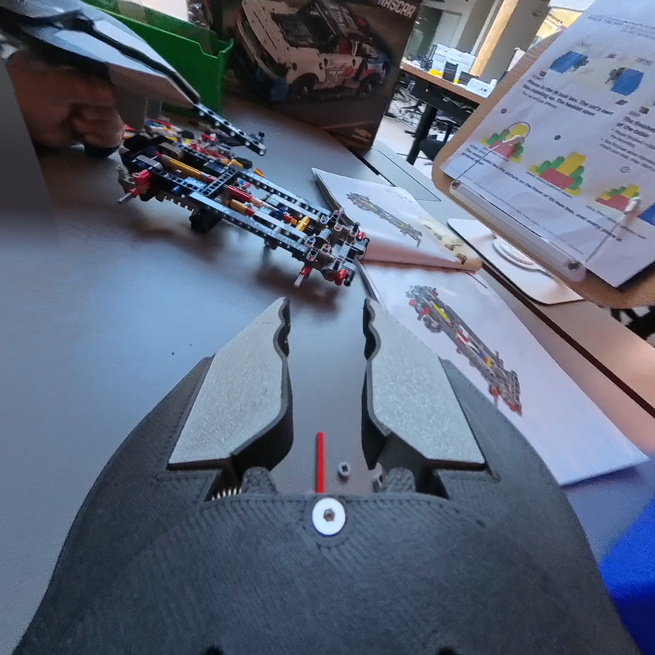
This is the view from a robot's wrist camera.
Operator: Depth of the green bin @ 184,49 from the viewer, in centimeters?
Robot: The depth is 42.4 centimeters.
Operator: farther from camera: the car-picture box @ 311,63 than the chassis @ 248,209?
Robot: yes
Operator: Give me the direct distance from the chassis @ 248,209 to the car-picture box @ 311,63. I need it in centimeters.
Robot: Best guess: 58.7 centimeters.
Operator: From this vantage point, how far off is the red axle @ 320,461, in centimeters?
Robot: Roughly 16.7 centimeters.
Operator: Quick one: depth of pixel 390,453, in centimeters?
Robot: I'd say 6.9 centimeters.
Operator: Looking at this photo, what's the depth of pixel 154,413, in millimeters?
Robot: About 73 millimeters from the camera.
